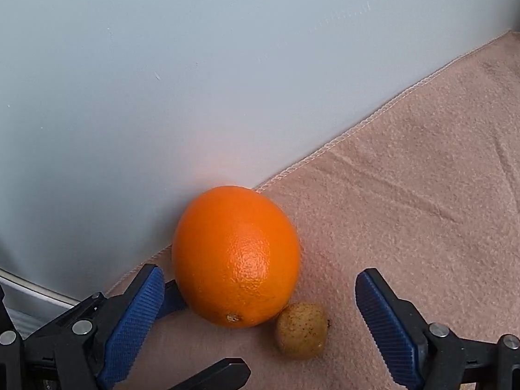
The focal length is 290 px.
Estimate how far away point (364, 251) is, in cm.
13.9
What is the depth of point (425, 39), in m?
0.142
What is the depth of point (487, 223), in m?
0.115
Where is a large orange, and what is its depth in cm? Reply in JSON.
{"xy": [236, 256], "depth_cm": 11.5}
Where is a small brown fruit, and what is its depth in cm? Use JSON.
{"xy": [300, 329], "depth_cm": 11.6}
